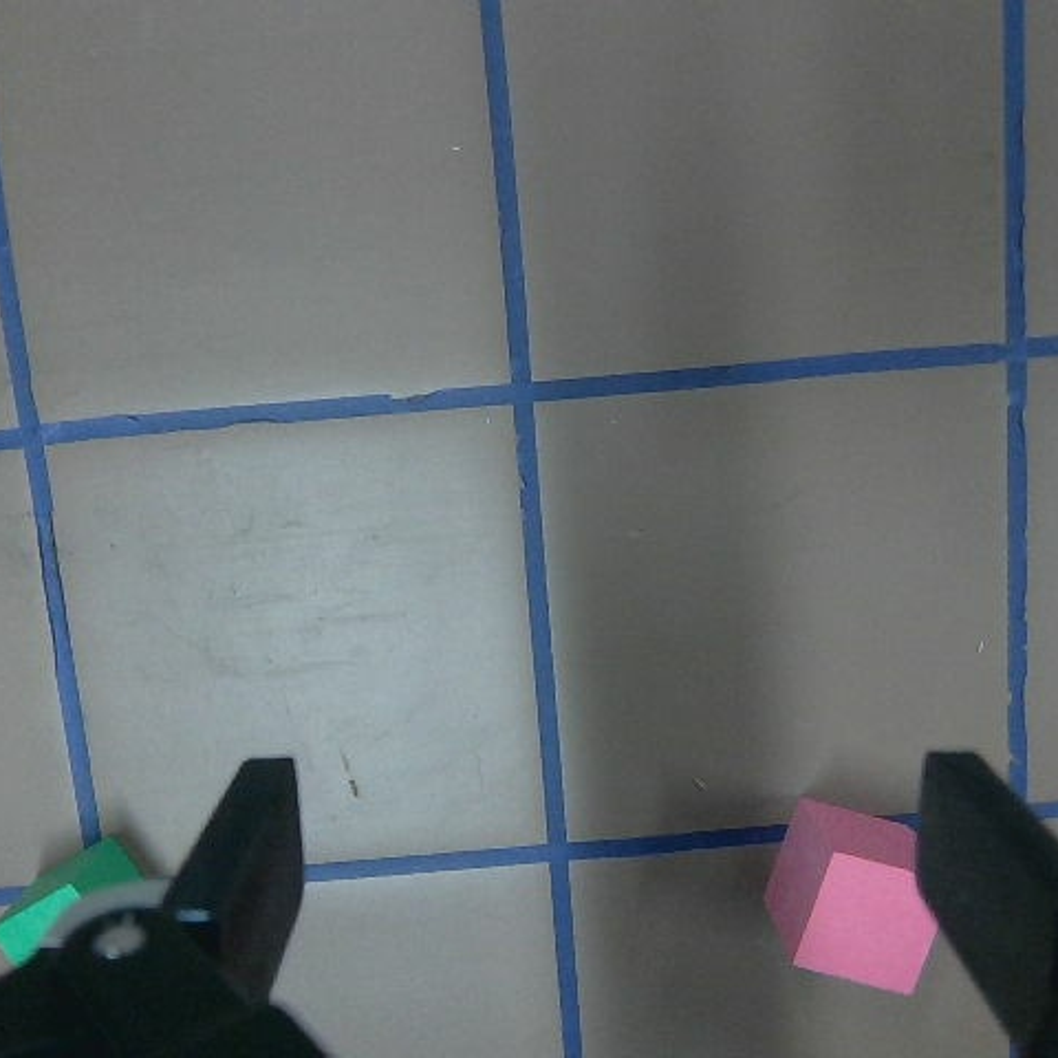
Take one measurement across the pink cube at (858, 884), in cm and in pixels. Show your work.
Physical size ≈ 8.2 cm
Opposite edges: (832, 978), (878, 817)
Apparent size = √((878 − 832)² + (978 − 817)²) = 167 px
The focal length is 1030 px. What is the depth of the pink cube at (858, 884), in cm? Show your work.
Depth = focal length × physical size ÷ apparent size = 1030 × 8.2 ÷ 167 = 50.6 cm
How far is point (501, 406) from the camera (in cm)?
50.6
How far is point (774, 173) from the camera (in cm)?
48.9
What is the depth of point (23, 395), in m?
0.504
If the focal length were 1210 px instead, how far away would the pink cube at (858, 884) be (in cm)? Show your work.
Depth = focal length × physical size ÷ apparent size = 1210 × 8.2 ÷ 167 = 59.4 cm
